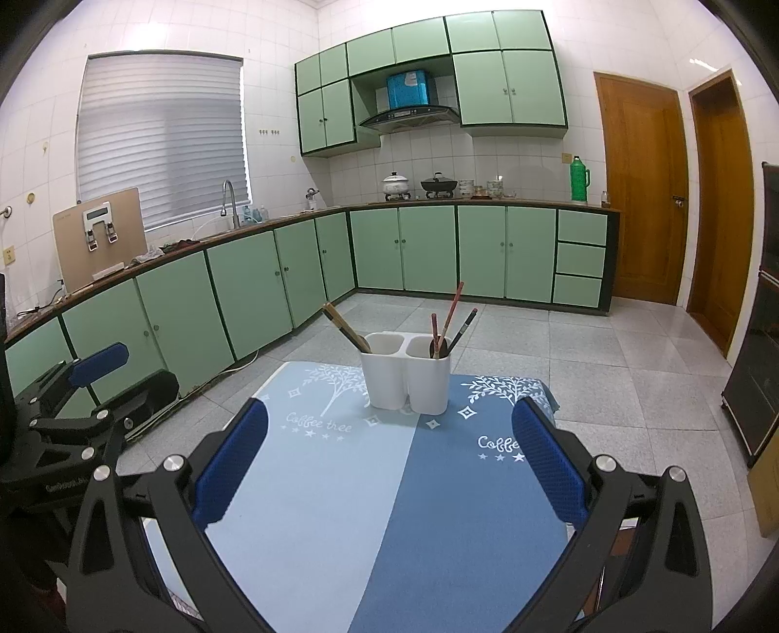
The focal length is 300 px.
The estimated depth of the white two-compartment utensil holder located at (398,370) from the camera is 47.5cm.
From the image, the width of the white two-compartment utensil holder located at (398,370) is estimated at 14.1cm.
